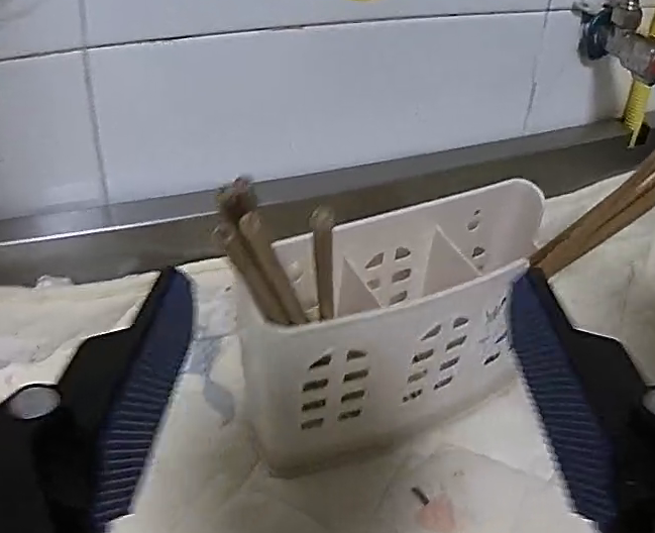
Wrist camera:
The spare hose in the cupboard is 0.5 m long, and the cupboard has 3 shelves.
### which one is more distant the spot at pixel (281, 201) or the spot at pixel (606, 181)
Tell me briefly.
Farther: the spot at pixel (606, 181)

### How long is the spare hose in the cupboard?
The spare hose is 0.5 m long.

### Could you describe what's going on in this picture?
A white plastic caddy with cut-out holes stands on a pale cloth, with several brown wooden sticks in its left section. Two dark gripper fingers are on either side of it, and more sticks show at the right. Behind it are a metal strip, a white tiled wall and part of a valve with a yellow hose.

### Find the distance between the chopsticks near (270, 267) and the camera. Report lengths in meters. Answer in a sentence.
I'd say 0.23 meters.

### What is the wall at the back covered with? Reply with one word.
Tiles

### Give me the range from the camera to the spot at pixel (356, 457). Report lengths in meters. Tell me briefly.
Looks like 0.39 meters.

### For this image, determine the depth of the white utensil caddy near (397, 327). Report lengths in meters. Tell me briefly.
Roughly 0.31 meters from the viewpoint.

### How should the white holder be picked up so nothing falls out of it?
Grip both ends, keep it upright

